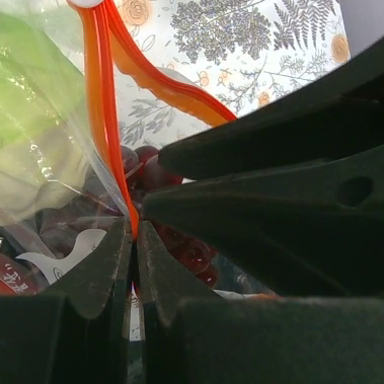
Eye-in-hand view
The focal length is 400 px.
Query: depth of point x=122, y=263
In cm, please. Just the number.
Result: 9.9
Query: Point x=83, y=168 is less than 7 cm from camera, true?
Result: Nope.
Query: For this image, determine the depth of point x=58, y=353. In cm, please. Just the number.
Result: 3.1
